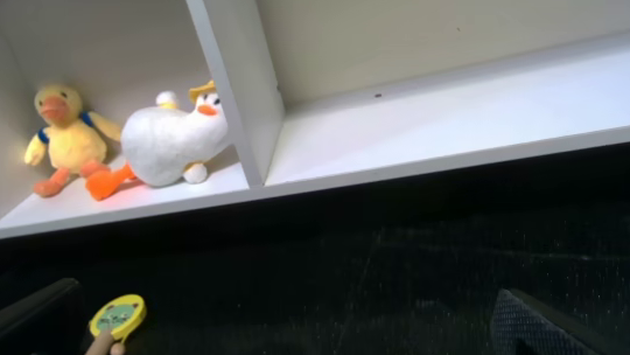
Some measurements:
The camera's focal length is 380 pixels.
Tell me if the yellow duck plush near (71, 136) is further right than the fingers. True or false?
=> false
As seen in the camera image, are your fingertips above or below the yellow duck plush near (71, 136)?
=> below
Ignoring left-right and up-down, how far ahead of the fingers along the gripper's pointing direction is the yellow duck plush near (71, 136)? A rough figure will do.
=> roughly 34 centimeters
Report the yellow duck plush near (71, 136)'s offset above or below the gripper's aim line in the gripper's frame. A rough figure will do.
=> 10 centimeters down
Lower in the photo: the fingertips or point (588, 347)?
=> point (588, 347)
